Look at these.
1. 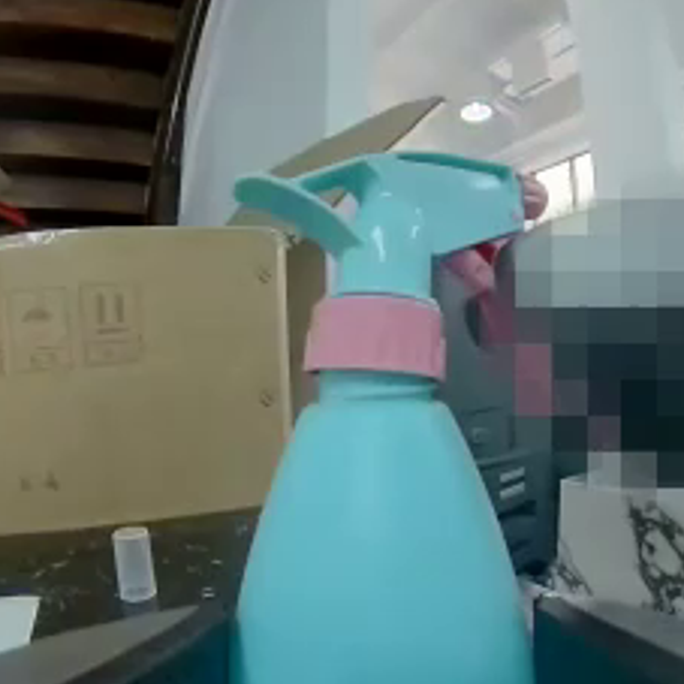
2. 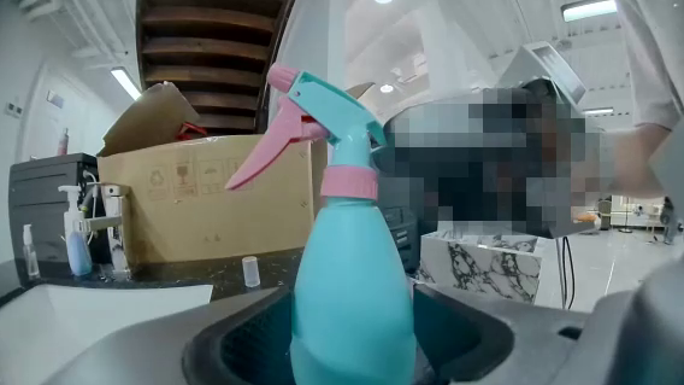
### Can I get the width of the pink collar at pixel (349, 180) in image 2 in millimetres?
14 millimeters.

